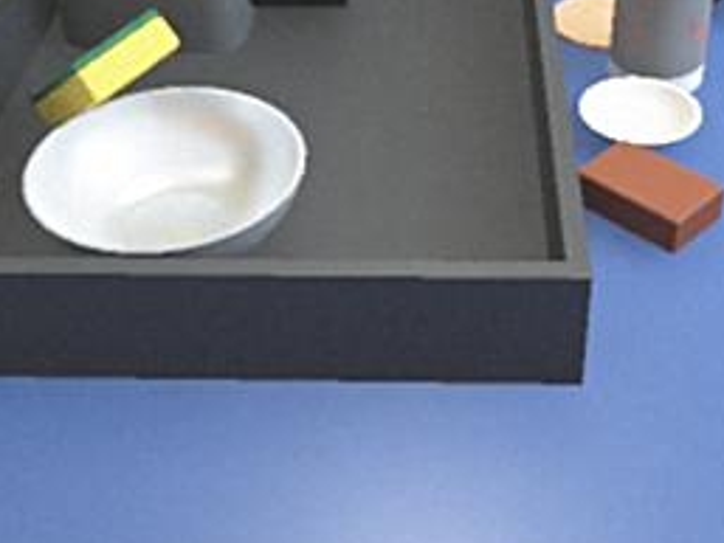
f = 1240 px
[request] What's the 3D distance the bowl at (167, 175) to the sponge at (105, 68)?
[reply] Approx. 3.4 inches
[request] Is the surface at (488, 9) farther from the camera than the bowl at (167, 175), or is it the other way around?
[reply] The surface at (488, 9)
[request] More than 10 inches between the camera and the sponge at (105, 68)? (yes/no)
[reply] Yes
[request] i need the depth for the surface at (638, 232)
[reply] Approx. 29.7 inches
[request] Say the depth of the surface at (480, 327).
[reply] Approx. 25.4 inches
